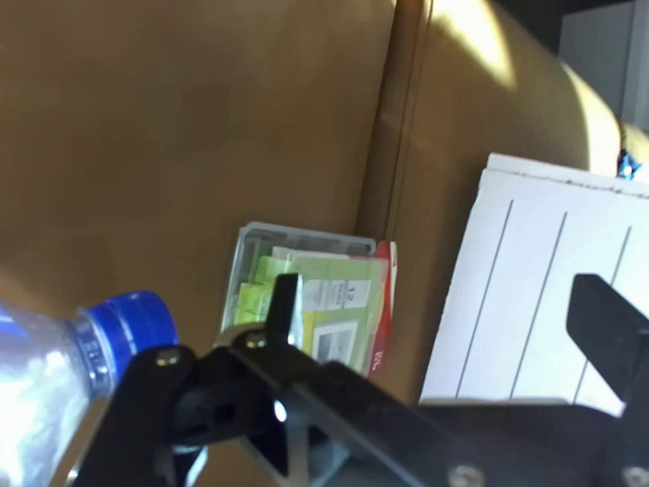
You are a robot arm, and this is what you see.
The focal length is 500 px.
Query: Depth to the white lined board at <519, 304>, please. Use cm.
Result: 35.2 centimetres, roughly.
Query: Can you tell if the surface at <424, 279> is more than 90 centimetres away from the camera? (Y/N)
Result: N
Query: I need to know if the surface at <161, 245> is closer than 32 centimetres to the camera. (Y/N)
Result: Y
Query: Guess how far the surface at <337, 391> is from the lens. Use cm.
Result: About 9.0 centimetres from the camera.
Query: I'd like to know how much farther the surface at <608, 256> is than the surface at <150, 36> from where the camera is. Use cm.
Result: Approximately 10.1 centimetres.
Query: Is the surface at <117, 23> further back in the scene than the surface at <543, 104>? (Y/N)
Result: N
